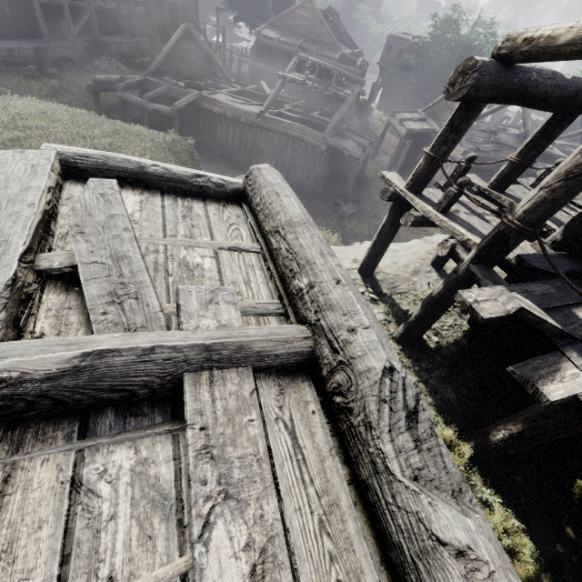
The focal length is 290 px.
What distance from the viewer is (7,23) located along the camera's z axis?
71.8 feet

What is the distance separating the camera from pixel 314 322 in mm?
2043

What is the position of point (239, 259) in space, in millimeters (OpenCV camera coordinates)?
(-477, -291, 2703)

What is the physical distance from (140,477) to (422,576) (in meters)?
1.31

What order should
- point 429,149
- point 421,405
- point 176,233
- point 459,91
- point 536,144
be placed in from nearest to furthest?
point 421,405, point 176,233, point 459,91, point 429,149, point 536,144

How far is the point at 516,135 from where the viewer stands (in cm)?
1981

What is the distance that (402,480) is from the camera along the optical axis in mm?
1384

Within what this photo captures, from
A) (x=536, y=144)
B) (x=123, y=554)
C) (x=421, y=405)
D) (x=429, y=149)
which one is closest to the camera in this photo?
(x=123, y=554)

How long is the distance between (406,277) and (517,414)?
15.1ft

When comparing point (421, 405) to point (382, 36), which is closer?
point (421, 405)

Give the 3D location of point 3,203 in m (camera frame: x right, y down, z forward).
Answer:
(-2.00, -0.61, 2.03)

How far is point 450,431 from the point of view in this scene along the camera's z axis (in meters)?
5.05

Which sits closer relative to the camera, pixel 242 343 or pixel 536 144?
pixel 242 343

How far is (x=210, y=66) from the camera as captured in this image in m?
25.8

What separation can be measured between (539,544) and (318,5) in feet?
324

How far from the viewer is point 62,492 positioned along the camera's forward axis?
4.07ft

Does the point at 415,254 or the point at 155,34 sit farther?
the point at 155,34

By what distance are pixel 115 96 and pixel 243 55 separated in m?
17.4

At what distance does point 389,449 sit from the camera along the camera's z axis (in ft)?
4.88

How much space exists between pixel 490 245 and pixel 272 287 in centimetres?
375

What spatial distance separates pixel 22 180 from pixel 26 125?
1341 centimetres

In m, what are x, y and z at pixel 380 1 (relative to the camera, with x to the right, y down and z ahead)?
(22.49, -72.72, 73.06)

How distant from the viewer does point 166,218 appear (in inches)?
108
